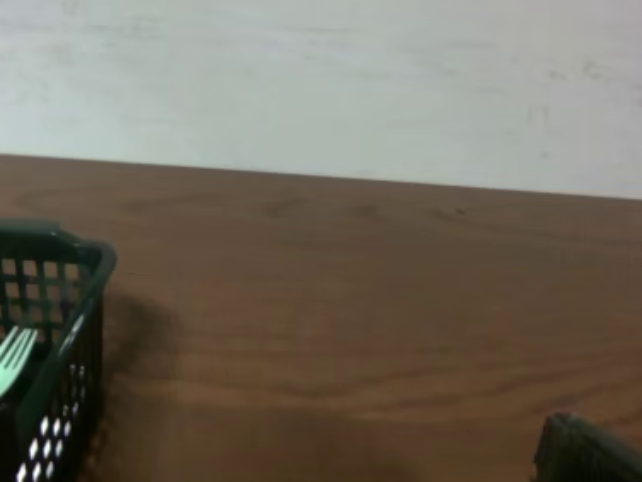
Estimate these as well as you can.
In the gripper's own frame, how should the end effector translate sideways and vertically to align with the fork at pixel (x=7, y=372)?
left 15.0 cm / down 12.0 cm

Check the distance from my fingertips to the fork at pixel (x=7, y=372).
roughly 26.3 cm

